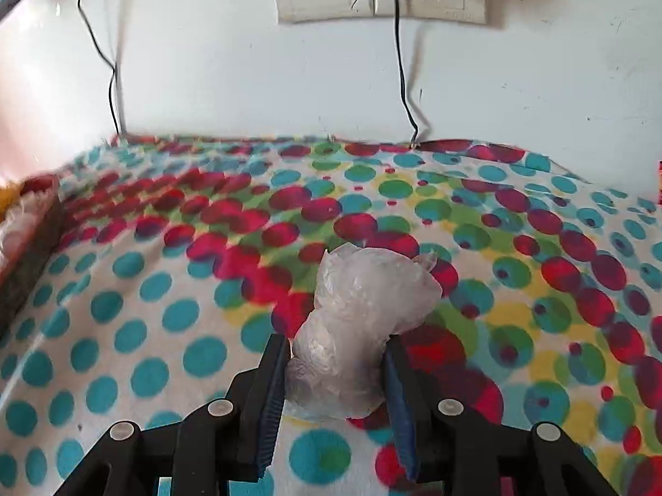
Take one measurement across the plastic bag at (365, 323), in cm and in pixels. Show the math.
Real size: about 6.5 cm
Endpoints: (332, 417), (391, 251)
Size in pixels = sqrt((391 - 332)^2 + (417 - 251)^2) = 176 px
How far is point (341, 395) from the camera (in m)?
0.10
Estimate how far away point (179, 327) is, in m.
0.17
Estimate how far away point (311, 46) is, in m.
0.24
